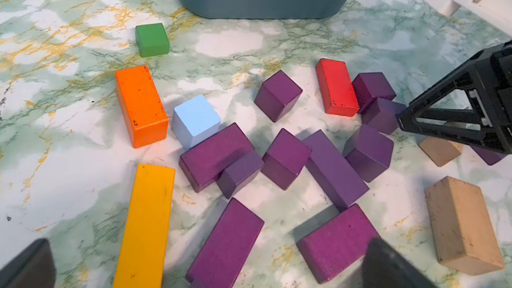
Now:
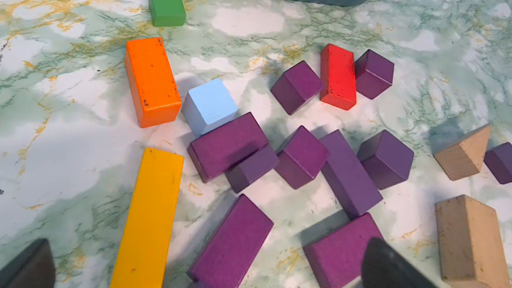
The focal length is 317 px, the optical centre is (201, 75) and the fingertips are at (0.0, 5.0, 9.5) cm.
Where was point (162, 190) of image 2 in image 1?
[156, 201]
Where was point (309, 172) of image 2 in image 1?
[293, 170]
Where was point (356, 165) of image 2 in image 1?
[340, 161]
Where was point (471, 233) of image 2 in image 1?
[457, 211]
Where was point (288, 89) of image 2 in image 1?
[269, 98]
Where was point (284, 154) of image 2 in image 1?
[268, 157]
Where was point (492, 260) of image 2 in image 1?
[481, 235]
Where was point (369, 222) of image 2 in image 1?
[357, 212]
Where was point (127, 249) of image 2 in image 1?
[126, 257]
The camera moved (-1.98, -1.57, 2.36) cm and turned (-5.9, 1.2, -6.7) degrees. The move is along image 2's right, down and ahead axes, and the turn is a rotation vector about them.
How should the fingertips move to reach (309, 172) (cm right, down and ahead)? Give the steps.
Same point in image 1: (293, 170)
Lens distortion: small
Without the rotation = (293, 170) rotated by (5.9, -1.2, 6.7) degrees = (274, 144)
Disparity in x = 274 − 309 = -35 px
Pixels from centre = 274 − 201 = 73 px
Depth = (focal length × move right − pixels from centre × move ahead) ÷ disparity = (317 × (-1.98) − 73 × 2.36) ÷ (-35) = (-627.66 − 172.28) ÷ (-35) = -799.94 ÷ (-35) = 22.9 cm
Right of the camera ≈ 7.7 cm
Down from the camera ≈ 6.6 cm
From the fingertips = (right, down, depth) − fingertips = (7.7, 6.6, 22.9) − (0.0, 5.0, 9.5) = (7.7, 1.6, 13.4) cm
Would closing now pinch that exact spot? no
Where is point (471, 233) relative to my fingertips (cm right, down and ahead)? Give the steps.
Same point in image 1: (457, 211)
Lens distortion: small
Without the rotation = (457, 211) rotated by (5.9, -1.2, 6.7) degrees = (421, 199)
Disparity in x = 421 − 471 = -50 px
Pixels from centre = 421 − 201 = 220 px
Depth = (focal length × move right − pixels from centre × move ahead) ÷ disparity = (317 × (-1.98) − 220 × 2.36) ÷ (-50) = (-627.66 − 519.2) ÷ (-50) = -1146.86 ÷ (-50) = 22.9 cm
Right of the camera ≈ 19.4 cm
Down from the camera ≈ 10.8 cm
From the fingertips = (right, down, depth) − fingertips = (19.4, 10.8, 22.9) − (0.0, 5.0, 9.5) = (19.4, 5.8, 13.4) cm
Would closing now pinch that exact spot? no
